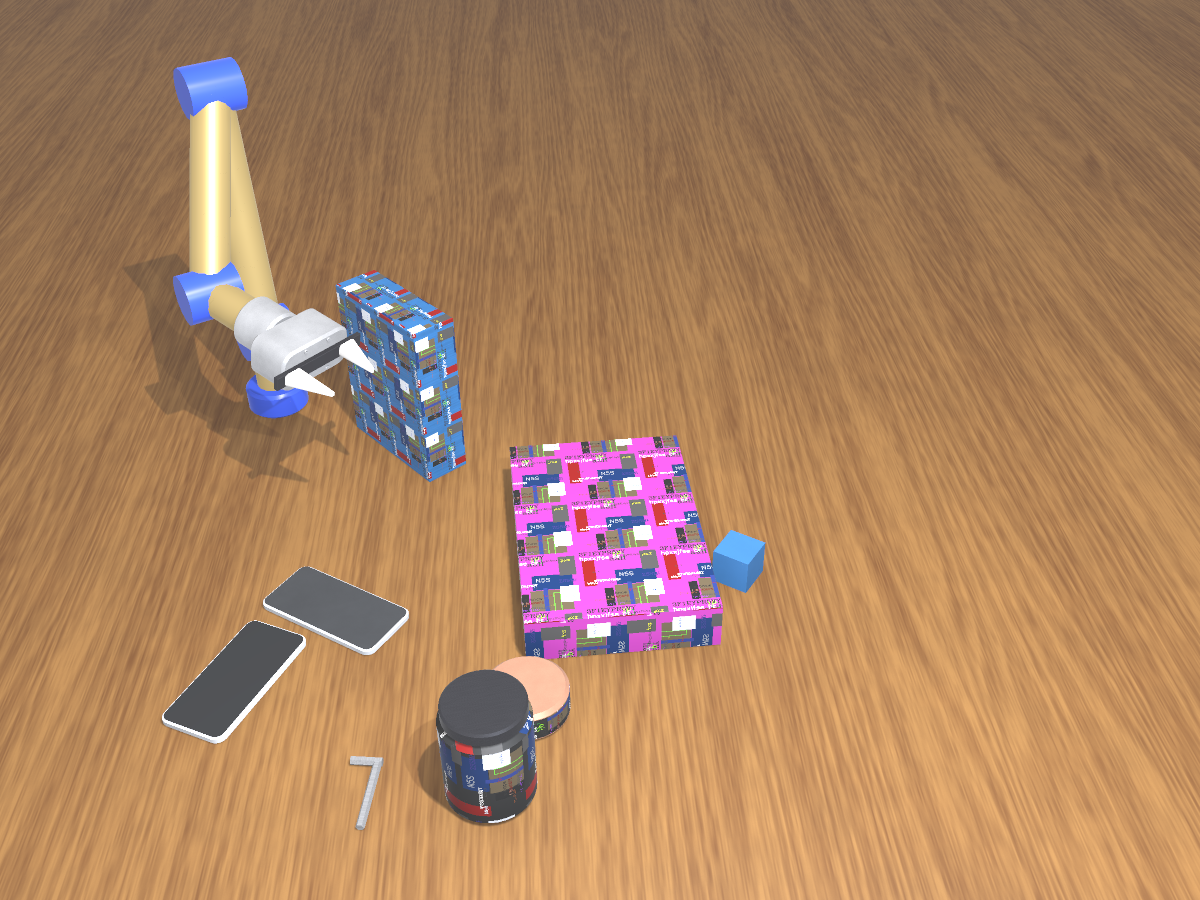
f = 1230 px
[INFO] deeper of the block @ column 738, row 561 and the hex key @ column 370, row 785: the block
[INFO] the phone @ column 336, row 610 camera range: 132cm
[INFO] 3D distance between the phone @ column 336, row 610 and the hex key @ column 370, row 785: 24cm
